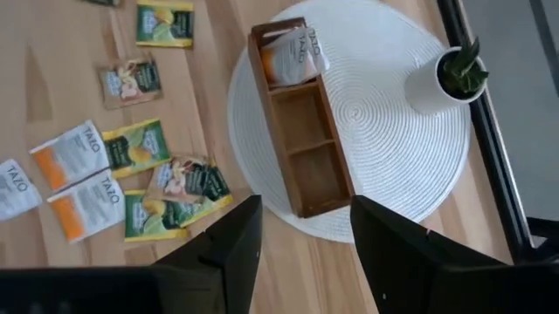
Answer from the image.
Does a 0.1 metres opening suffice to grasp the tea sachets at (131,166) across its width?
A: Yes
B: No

A

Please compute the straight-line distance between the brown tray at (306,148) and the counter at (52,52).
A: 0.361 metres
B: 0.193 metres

A

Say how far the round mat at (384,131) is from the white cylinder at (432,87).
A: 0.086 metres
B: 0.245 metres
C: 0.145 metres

A

